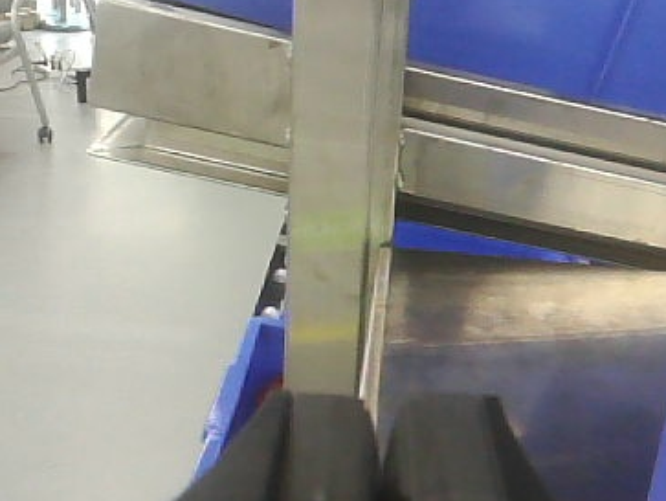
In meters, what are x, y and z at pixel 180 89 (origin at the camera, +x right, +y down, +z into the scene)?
(-0.095, -0.101, 0.569)

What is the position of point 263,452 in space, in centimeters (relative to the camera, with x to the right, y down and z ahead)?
(-0.8, 2.2, 10.0)

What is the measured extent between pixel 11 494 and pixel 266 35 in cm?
117.8

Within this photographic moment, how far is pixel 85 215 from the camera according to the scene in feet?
8.54

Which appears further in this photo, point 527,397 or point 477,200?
point 477,200

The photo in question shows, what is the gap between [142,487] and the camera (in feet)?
5.05

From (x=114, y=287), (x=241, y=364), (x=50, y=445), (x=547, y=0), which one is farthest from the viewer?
(x=114, y=287)

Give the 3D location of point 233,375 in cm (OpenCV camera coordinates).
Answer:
(-10.9, 13.7, 99.7)

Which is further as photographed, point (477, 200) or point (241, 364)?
point (241, 364)

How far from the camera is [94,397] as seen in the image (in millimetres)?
1768

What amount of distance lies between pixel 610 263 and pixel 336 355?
0.18 m

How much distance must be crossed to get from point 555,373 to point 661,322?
0.09 meters

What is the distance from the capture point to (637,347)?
44.2 cm

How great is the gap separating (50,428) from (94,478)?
17.2 cm

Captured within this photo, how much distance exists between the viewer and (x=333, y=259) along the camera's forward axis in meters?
0.54

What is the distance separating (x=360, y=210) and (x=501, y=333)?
0.12 m

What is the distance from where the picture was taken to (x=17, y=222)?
8.312 feet

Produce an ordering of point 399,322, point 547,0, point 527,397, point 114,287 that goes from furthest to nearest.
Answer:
point 114,287
point 547,0
point 399,322
point 527,397

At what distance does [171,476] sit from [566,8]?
3.919ft

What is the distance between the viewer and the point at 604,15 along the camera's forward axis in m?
0.61

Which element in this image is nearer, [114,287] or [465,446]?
[465,446]

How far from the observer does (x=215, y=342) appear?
2.00 meters

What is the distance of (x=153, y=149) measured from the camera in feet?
1.95
